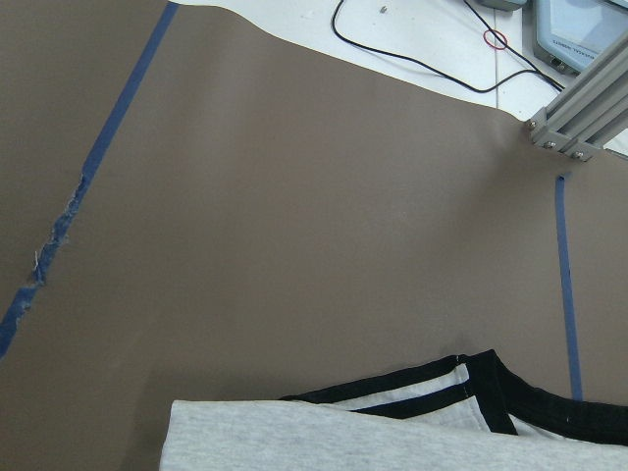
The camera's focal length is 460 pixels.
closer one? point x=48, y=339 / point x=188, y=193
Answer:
point x=48, y=339
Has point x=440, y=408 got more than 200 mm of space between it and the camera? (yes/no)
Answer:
yes
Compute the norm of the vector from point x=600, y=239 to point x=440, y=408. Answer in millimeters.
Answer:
243
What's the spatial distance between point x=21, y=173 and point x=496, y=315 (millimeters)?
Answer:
367
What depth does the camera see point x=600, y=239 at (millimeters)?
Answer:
429
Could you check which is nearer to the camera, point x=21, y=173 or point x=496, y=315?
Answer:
point x=21, y=173
